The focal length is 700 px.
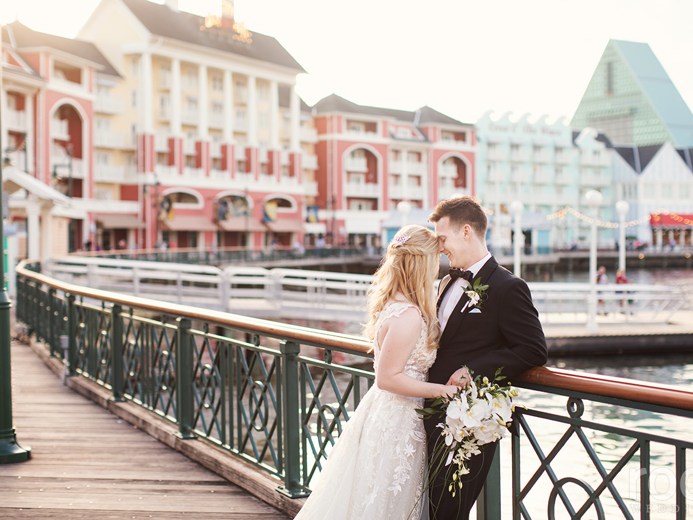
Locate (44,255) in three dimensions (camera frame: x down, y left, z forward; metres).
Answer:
(-0.12, 8.53, 19.88)

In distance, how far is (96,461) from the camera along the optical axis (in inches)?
195

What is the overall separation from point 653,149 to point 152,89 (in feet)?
186

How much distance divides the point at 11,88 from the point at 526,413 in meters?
43.0

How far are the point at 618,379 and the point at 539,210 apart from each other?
7351 centimetres

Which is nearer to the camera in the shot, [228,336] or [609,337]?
[228,336]

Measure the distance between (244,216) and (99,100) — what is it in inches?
531

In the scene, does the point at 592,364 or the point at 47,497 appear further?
the point at 592,364

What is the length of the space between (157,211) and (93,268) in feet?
88.2

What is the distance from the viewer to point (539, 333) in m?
2.50

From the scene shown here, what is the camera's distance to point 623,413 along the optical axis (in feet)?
38.6

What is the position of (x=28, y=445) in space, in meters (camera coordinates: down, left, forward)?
(1.41, 2.42, 5.35)

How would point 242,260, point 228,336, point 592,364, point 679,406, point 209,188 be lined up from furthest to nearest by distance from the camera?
point 209,188 → point 242,260 → point 592,364 → point 228,336 → point 679,406

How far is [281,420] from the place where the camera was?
425 cm

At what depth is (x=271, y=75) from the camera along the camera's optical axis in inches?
2302

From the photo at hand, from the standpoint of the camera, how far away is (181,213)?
51558mm

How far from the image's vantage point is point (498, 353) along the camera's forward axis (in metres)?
2.49

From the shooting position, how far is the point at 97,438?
218 inches

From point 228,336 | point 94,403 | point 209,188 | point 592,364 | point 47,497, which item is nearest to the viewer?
point 47,497

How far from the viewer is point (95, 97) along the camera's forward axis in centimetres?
4851

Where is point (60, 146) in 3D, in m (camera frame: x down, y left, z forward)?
(-7.24, 18.18, 44.63)

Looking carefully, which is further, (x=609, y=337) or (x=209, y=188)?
(x=209, y=188)

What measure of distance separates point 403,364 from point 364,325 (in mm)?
484
